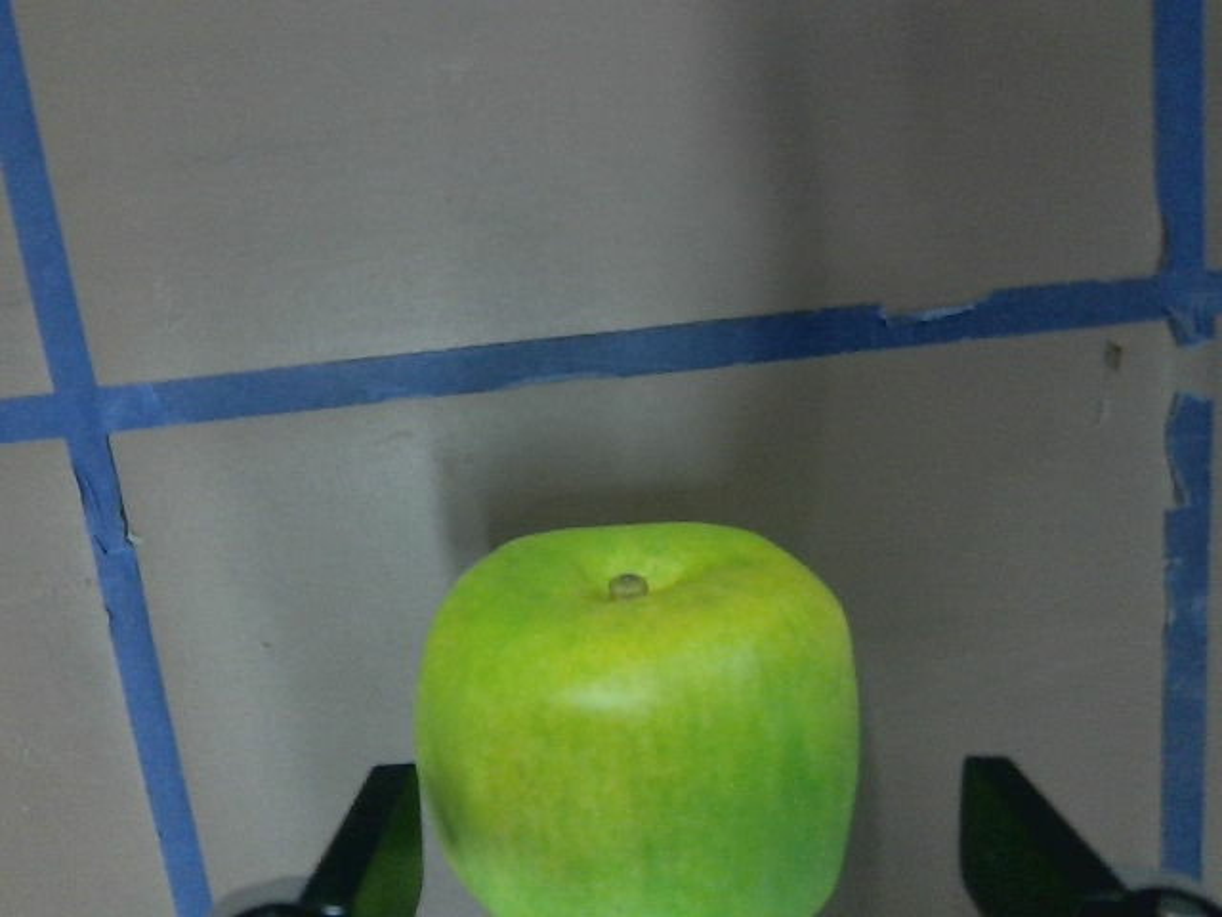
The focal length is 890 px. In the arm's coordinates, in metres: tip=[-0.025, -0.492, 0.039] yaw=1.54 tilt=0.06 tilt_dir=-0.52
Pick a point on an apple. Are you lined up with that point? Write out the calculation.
Apple: at (638, 688)
Where the gripper would land: (684, 779)
Gap right in the picture ≈ -0.008 m
Gap up in the picture ≈ 0.029 m
Picture right, in the arm's axes = (cos(yaw), sin(yaw)) = (cos(1.54), sin(1.54)) = (0.031, 1.000)
Picture up, in the arm's axes = (-sin(yaw), cos(yaw)) = (-1.000, 0.031)
Move = gap right × picture right + gap up × picture up = -0.008 × (0.031, 1.000) + 0.029 × (-1.000, 0.031) = (-0.029, -0.007) m
Target = tip + move = (-0.025, -0.492) + (-0.029, -0.007) = (-0.054, -0.499) m
Length of the move = √((-0.029)² + (-0.007)²) = 0.030 m
Lined up (within 0.02 m)? 0.030 ≥ 0.02, so no
